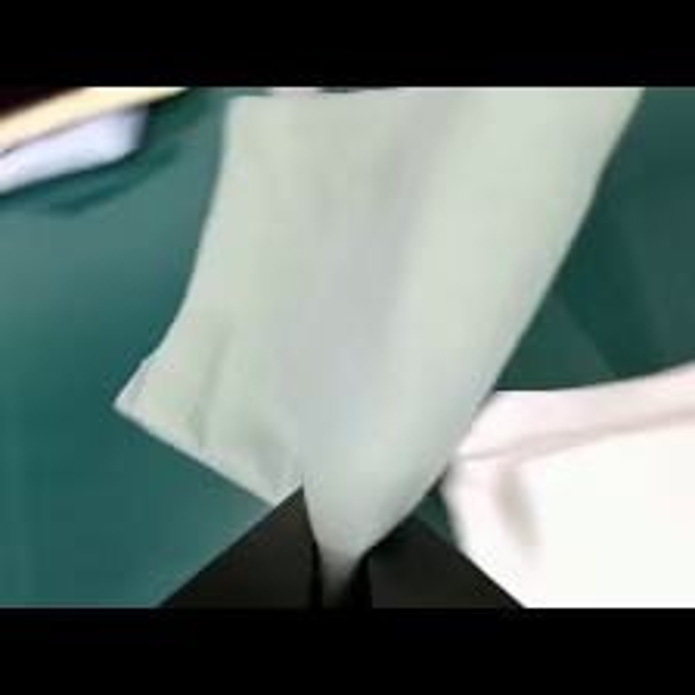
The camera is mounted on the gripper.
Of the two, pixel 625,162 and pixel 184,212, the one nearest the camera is pixel 625,162.
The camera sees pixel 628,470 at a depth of 32.4 cm.
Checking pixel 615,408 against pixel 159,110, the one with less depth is pixel 615,408.
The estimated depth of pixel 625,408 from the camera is 33.0 cm.
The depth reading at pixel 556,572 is 32.5 cm.
